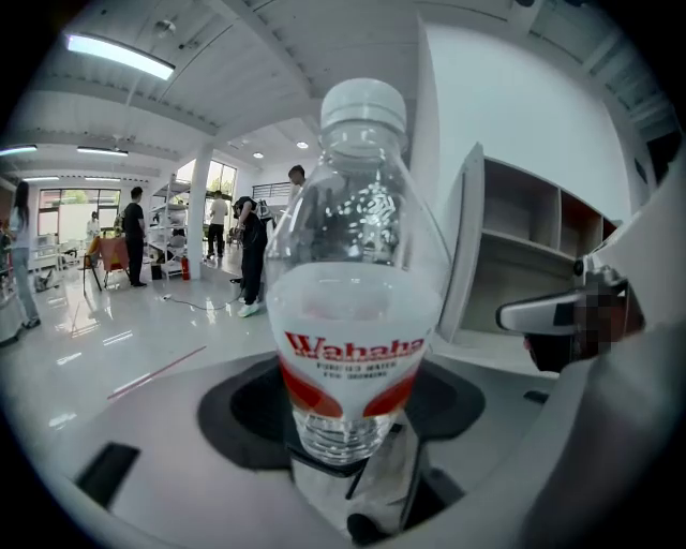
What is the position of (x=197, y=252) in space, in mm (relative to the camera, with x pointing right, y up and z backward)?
(-2618, 379, -2296)

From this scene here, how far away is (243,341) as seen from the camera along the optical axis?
4.184ft

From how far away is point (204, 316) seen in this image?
1.441 m

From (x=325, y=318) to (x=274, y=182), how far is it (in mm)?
5275

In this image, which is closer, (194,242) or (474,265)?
(474,265)

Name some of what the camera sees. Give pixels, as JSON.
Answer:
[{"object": "clear water bottle", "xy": [353, 321]}]

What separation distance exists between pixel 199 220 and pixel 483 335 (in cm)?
372.0

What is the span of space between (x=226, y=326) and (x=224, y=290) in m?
0.984

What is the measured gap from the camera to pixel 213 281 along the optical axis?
7.376ft

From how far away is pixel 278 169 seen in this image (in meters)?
4.067

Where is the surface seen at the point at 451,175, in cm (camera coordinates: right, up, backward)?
(36.2, 33.2, -43.6)

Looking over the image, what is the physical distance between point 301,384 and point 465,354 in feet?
1.567

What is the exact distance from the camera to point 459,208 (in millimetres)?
447

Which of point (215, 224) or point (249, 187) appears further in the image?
point (249, 187)

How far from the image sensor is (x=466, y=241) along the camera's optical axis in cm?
40.3

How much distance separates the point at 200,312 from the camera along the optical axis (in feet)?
4.886

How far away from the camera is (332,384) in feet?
0.155
